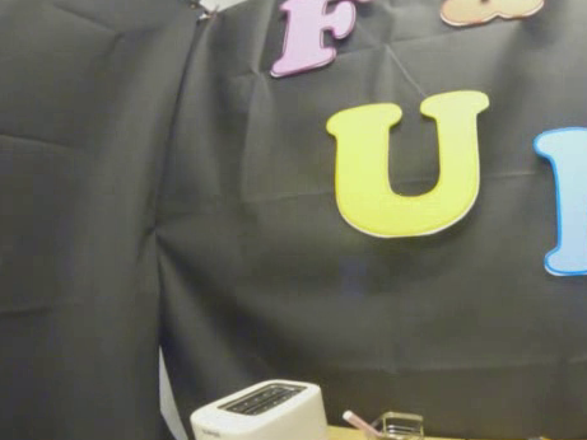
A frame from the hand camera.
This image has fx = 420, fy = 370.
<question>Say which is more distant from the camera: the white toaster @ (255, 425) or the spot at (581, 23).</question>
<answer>The spot at (581, 23) is the farther one.</answer>
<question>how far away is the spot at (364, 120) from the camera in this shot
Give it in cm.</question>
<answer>Estimated at 89.5 cm.</answer>
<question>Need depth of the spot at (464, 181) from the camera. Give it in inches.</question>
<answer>29.2 in.</answer>
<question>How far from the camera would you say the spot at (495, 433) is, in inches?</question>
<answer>24.3 in.</answer>
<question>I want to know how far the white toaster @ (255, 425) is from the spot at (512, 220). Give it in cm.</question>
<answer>approx 60.7 cm</answer>
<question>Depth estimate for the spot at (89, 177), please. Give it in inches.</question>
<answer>38.0 in.</answer>
